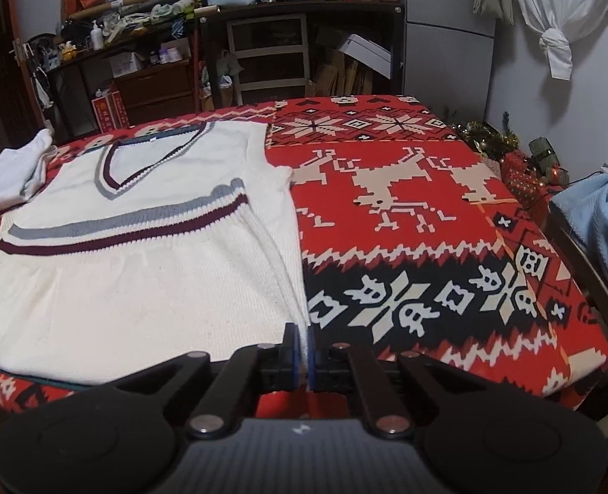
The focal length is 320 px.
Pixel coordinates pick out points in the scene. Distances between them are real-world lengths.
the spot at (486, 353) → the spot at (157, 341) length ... 8.3 in
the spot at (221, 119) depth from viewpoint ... 19.8 in
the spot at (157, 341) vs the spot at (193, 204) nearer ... the spot at (157, 341)
